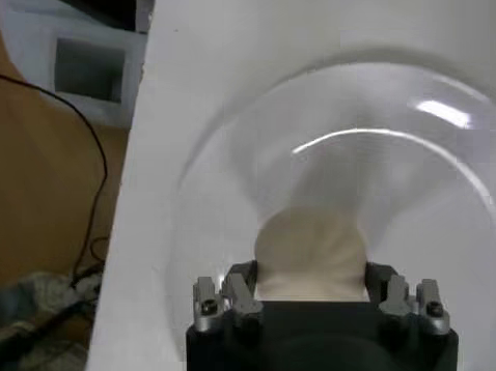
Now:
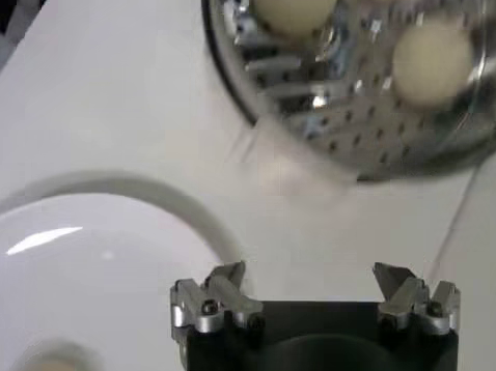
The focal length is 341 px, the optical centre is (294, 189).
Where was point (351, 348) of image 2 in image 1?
on the gripper
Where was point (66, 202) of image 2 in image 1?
[284, 97]
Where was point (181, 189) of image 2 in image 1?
[421, 50]
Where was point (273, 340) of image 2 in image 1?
on the gripper
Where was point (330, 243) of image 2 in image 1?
out of view
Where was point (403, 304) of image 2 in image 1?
on the gripper
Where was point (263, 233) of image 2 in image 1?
out of view
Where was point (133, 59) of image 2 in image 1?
out of view
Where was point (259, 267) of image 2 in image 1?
out of view
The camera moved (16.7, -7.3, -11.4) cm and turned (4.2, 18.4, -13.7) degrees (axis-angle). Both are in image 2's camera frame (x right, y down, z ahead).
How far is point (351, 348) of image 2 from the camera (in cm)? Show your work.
Same point in image 1: it moves with the camera, so can't triangulate
Depth by eye ≈ 13.1 cm
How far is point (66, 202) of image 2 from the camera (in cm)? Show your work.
Same point in image 1: (284, 97)
Lens distortion: small
Without the rotation = (284, 97) rotated by (-4.2, -18.4, 13.7) degrees = (192, 106)
Shift in x = 192 − 66 = 126 px
Pixels from centre = 192 − 294 = -102 px
Depth = (focal length × move right − pixels from centre × move ahead) / shift = (341 × 16.7 − (-102) × (-11.4)) / 126 = (5694.7 − 1162.8) / 126 = 4531.9 / 126 = 36.0 cm
